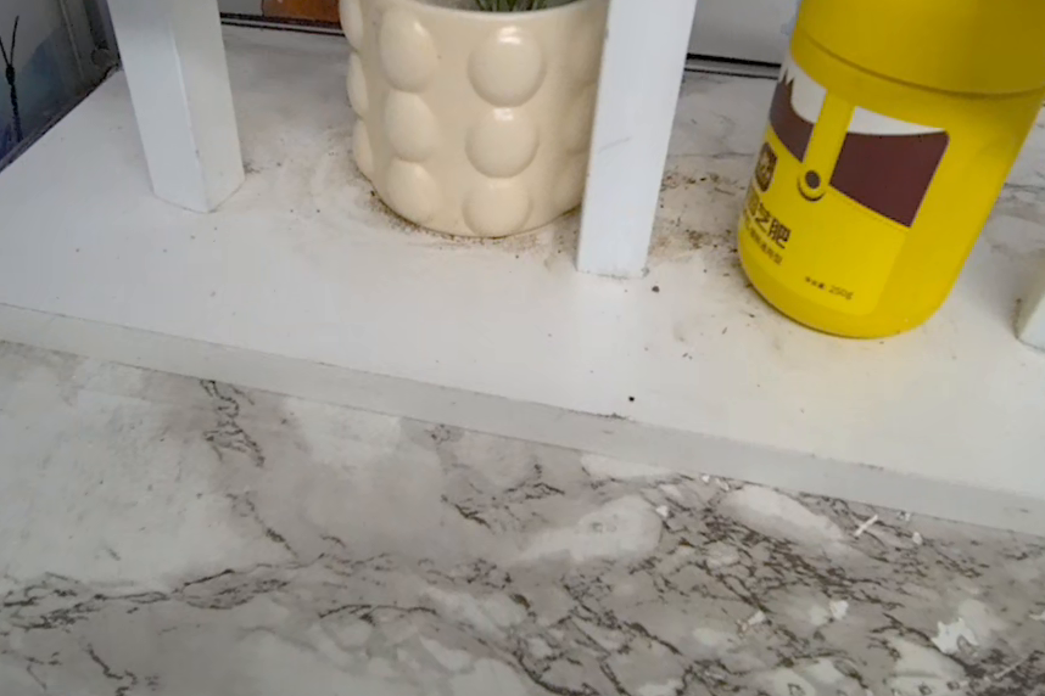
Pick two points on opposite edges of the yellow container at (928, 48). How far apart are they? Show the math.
True span ≈ 6.7 cm
Edge pixels: (787, 62), (1014, 159)
Span in the image = sqrt((1014 - 787)^2 + (159 - 62)^2) = 247 px
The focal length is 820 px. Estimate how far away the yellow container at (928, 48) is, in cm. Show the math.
Distance from the camera = focal length * true span / span in the image = 820 * 6.7 / 247 = 22.2 cm
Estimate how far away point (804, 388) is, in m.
0.258
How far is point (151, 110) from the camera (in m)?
0.281
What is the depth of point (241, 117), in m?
0.347
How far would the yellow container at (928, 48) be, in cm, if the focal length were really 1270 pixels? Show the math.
Distance from the camera = focal length * true span / span in the image = 1270 * 6.7 / 247 = 34.4 cm
